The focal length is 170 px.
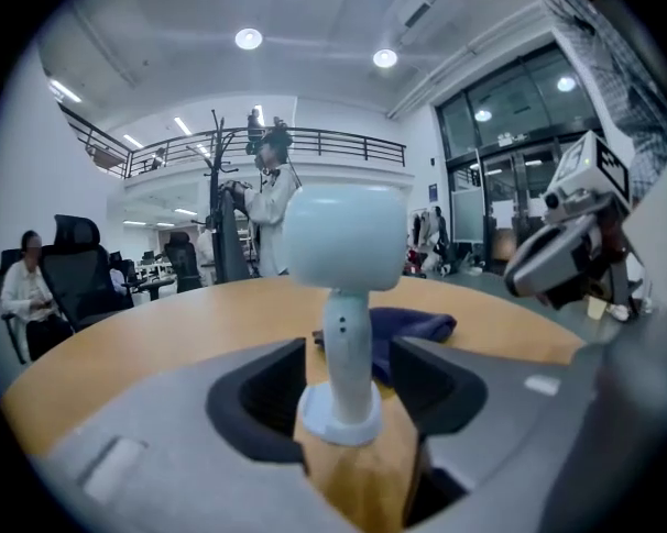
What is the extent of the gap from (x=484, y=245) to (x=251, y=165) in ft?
15.672

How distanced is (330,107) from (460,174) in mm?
3525

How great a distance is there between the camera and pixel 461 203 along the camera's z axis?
2943 millimetres

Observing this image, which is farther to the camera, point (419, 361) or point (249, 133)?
point (249, 133)

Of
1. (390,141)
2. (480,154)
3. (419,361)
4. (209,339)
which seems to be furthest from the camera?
(390,141)

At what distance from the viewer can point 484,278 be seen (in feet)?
7.483

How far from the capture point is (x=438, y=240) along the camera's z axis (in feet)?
10.352

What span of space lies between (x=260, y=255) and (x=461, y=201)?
4068 millimetres

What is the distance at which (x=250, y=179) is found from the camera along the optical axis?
9.413 feet

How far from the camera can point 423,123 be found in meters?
2.958

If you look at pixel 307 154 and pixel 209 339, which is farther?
pixel 307 154

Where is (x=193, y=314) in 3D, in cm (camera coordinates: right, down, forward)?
(-33.0, 11.6, 32.0)

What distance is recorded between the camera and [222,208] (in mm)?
746

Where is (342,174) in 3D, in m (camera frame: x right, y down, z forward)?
(0.184, -1.962, 3.203)

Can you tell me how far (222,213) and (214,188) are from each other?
190 millimetres

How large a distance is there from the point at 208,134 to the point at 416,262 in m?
5.585

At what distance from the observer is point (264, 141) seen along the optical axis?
86.4 centimetres

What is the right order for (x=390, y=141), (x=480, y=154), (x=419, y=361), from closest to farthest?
1. (x=419, y=361)
2. (x=480, y=154)
3. (x=390, y=141)

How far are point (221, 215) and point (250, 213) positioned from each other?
154mm

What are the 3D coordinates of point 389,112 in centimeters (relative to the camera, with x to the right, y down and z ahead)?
(152.4, -435.7, 343.8)

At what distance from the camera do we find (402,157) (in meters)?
3.797

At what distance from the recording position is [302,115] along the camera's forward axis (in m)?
2.958

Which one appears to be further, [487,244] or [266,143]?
[487,244]
